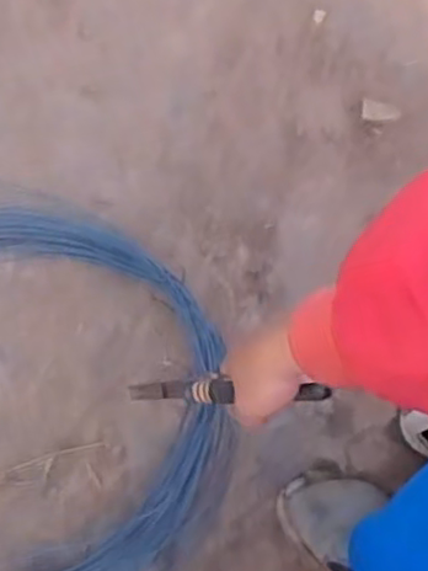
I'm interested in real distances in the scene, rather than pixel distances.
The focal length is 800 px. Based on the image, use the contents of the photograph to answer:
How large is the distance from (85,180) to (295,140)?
0.840 feet

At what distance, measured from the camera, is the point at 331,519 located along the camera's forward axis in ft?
2.31

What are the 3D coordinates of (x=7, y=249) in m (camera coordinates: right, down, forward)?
(-0.227, -0.039, 0.885)

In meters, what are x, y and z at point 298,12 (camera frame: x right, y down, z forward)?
(0.109, -0.352, 1.082)

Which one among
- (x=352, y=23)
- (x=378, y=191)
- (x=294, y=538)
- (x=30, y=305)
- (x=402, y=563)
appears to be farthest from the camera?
(x=352, y=23)

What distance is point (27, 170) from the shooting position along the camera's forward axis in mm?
931

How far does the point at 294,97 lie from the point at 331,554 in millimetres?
566

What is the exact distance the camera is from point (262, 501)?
0.77 m

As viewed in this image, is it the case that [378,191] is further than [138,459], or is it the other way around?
[378,191]

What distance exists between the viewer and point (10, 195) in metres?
0.91

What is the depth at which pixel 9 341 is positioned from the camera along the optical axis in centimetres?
83.3

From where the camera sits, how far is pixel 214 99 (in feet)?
3.32

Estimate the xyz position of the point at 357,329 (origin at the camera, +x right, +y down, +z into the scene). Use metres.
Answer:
(0.072, 0.022, 0.405)

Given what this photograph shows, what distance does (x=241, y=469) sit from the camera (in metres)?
0.78

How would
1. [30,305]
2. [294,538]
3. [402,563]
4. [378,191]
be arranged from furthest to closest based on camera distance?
[378,191] > [30,305] > [294,538] > [402,563]

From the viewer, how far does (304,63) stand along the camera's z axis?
1045 millimetres

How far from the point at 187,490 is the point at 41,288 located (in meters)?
0.28

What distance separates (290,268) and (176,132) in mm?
222

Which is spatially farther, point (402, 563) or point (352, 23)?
point (352, 23)

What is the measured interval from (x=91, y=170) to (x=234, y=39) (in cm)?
27.0

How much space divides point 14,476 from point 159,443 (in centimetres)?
14.4

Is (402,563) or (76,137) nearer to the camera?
(402,563)

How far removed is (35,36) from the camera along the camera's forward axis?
41.80 inches
